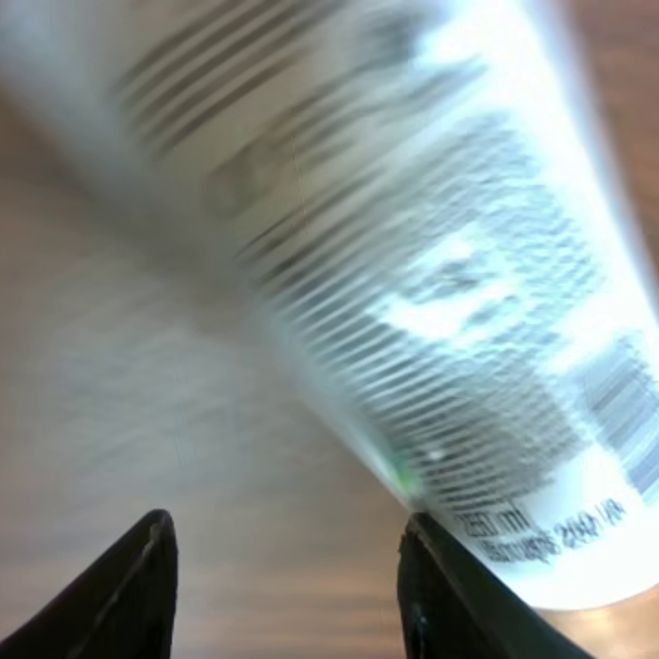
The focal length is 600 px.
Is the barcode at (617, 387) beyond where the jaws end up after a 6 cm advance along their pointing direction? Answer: nope
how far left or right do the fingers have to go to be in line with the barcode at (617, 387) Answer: right 6.3 cm
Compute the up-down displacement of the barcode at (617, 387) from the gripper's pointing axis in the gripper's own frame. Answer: up 1.4 cm
